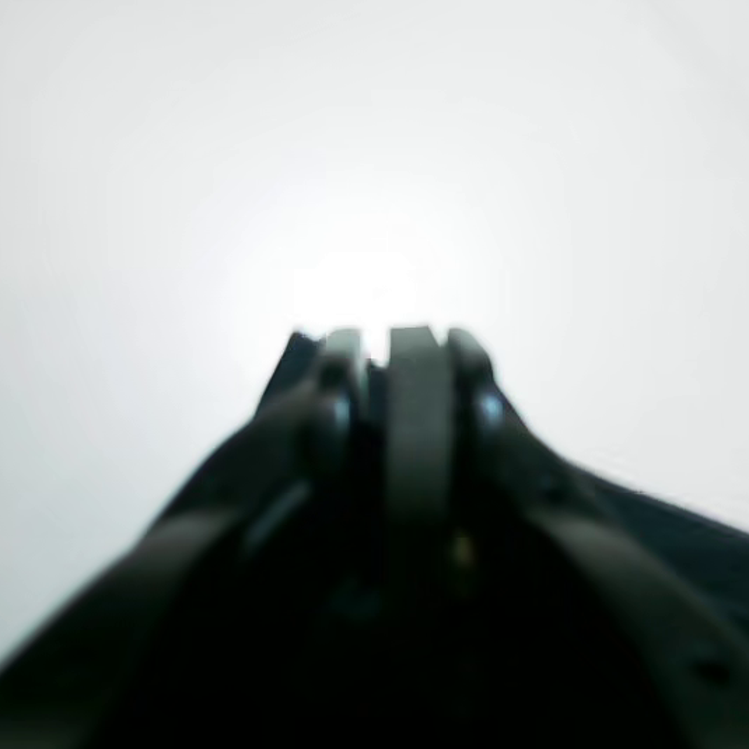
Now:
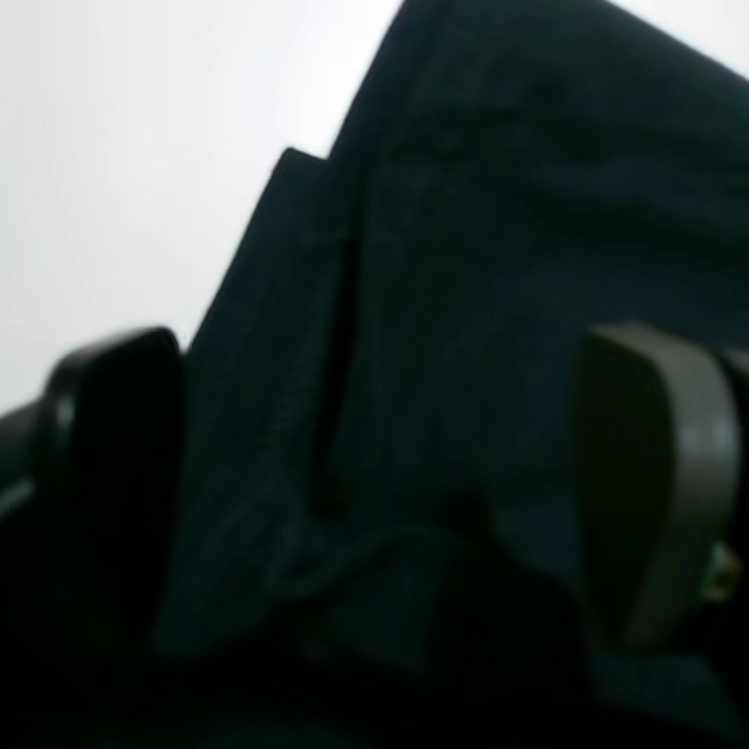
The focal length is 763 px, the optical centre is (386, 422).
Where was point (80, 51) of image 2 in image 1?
out of view
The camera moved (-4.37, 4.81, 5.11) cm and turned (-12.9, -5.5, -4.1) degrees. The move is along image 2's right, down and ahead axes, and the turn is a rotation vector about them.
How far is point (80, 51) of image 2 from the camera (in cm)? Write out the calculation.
Match in image 1: out of view, so can't triangulate
Depth by eye ≈ 16.7 cm
